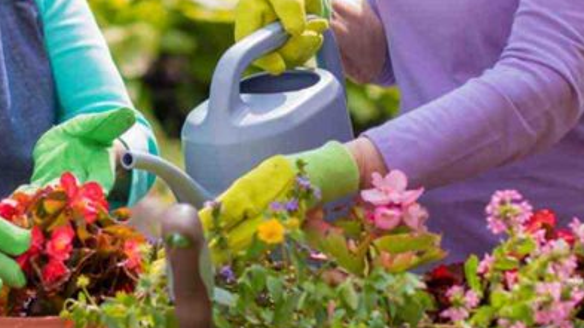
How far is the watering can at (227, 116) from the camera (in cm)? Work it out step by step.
Opposite edges: (123, 165), (341, 64)
Physical size ≈ 27.4 cm
Size in pixels = sqrt((341 - 123)^2 + (165 - 64)^2) = 240 px
Focal length ≈ 1650 px
Depth = focal length * physical size / size in pixels = 1650 * 27.4 / 240 = 188.4 cm
